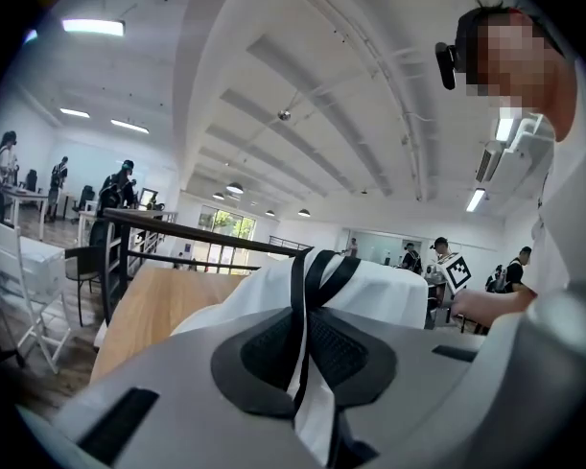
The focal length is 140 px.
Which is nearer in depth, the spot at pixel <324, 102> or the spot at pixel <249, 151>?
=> The spot at pixel <324, 102>.
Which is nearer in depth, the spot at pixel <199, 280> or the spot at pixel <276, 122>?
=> The spot at pixel <199, 280>.
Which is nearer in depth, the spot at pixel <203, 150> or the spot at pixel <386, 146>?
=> The spot at pixel <386, 146>.
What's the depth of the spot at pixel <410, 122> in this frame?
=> 1.58 meters.
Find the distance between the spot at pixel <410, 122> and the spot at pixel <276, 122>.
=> 2.87 meters.
